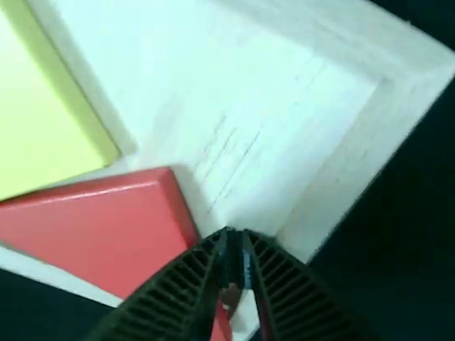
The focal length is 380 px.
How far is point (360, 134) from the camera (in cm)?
10.7
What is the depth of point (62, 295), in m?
0.154
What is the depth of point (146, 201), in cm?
11.7
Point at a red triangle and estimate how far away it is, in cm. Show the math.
Location: (103, 237)
Opposite edges: (31, 254), (192, 222)
Size in pixels = sqrt((192 - 31)^2 + (254 - 222)^2) = 164 px
Actual size ≈ 5.9 cm
Depth = focal length * actual size / size in pixels = 380 * 5.9 / 164 = 13.7 cm
